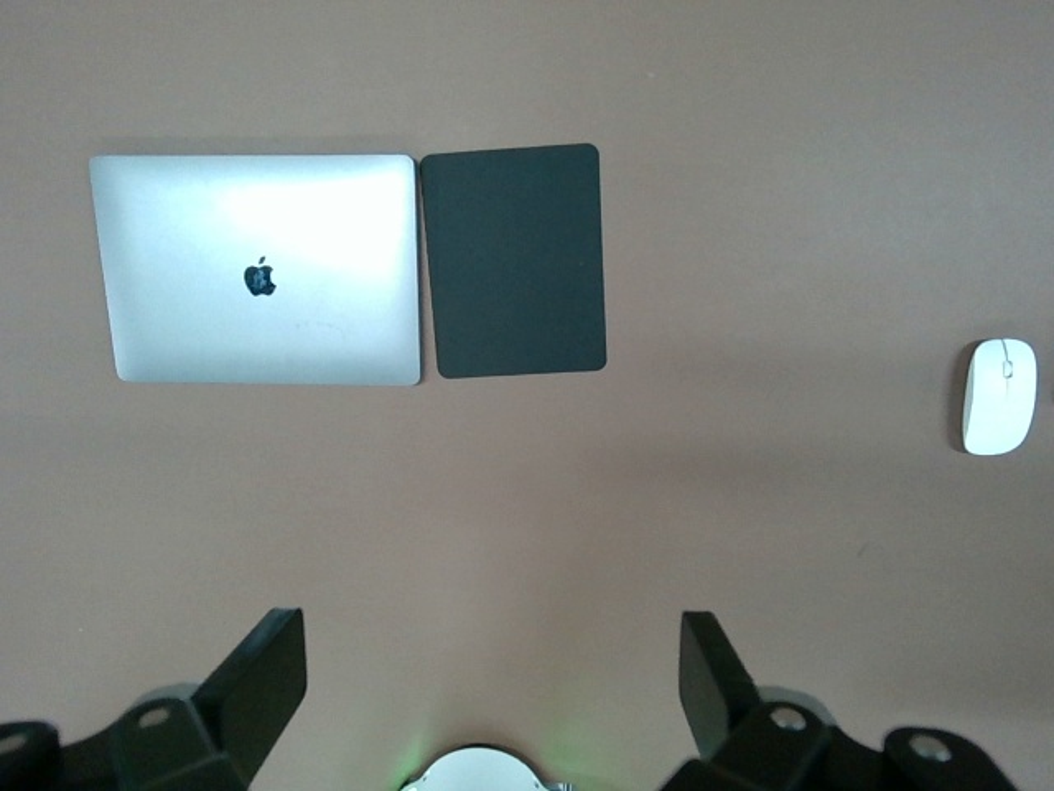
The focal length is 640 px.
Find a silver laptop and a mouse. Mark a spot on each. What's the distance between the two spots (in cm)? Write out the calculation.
Silver laptop: pixel (254, 267), depth ≈ 59.5 cm
Mouse: pixel (1000, 379), depth ≈ 58.7 cm
Difference in the image plane ≈ 70.3 cm
Depth difference = 59.5 - 58.7 = 0.8 cm
Total distance = sqrt(difference in the image plane^2 + depth difference^2) = sqrt(70.3^2 + 0.8^2) = 70.3 cm
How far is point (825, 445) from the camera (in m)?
0.628
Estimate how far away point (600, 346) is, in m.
0.611
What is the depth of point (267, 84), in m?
0.568
